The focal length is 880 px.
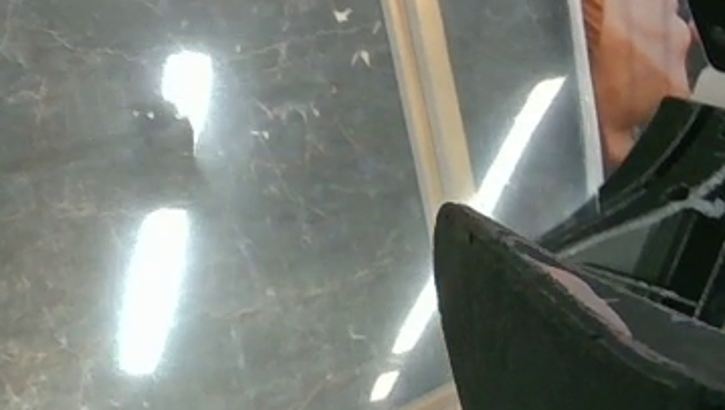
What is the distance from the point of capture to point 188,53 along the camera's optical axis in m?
0.386

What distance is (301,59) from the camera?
0.426 meters

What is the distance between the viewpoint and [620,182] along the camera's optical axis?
0.391 metres

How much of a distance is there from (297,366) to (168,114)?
14.0 centimetres

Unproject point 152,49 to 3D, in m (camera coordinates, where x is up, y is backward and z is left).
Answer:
(0.069, -0.375, 0.093)

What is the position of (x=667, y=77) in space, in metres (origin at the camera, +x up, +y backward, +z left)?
(0.083, -0.601, -0.191)

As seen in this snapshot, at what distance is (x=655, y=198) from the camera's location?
0.374 metres

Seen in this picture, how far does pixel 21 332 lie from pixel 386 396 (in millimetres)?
199

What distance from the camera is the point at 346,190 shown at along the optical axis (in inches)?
17.58

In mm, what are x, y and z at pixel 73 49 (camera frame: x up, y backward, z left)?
(65, -352, 122)

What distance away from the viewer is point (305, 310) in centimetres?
43.5

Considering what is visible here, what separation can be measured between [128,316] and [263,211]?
8.2 cm

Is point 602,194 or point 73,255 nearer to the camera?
point 73,255

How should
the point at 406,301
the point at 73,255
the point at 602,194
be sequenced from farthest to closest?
the point at 406,301 → the point at 602,194 → the point at 73,255

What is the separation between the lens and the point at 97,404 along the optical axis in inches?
14.53

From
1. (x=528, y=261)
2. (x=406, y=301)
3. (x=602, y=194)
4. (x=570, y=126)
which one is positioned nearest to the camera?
(x=528, y=261)

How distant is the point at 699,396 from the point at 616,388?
0.013 metres

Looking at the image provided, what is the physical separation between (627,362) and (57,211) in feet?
0.989

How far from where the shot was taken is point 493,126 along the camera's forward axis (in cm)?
51.0

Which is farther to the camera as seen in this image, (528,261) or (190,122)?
(190,122)

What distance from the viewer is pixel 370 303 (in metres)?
0.460

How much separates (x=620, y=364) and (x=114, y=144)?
12.06 inches

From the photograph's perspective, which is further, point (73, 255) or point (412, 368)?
point (412, 368)
